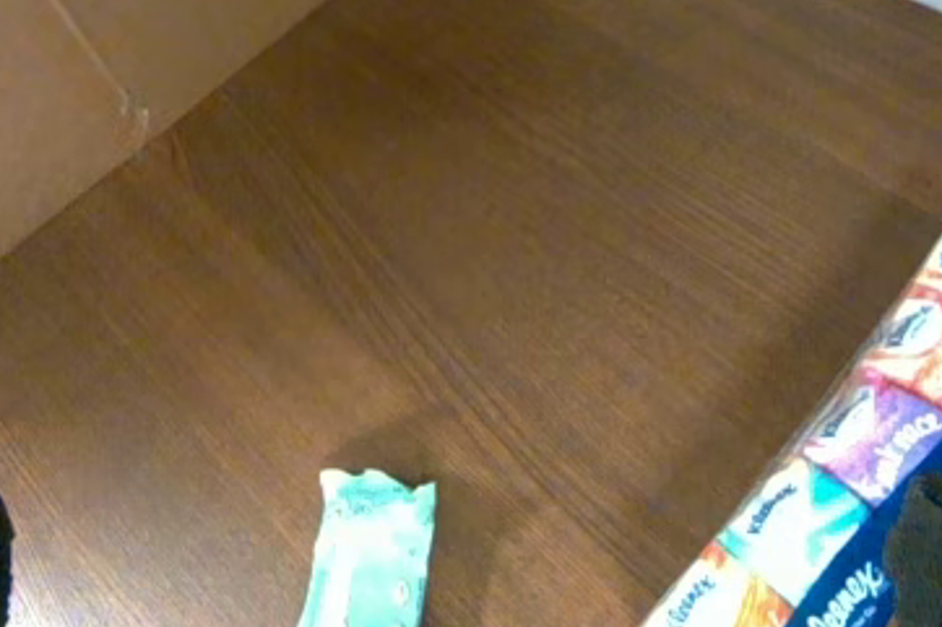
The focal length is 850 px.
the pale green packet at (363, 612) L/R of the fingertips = left
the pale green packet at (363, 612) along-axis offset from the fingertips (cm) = 19.5
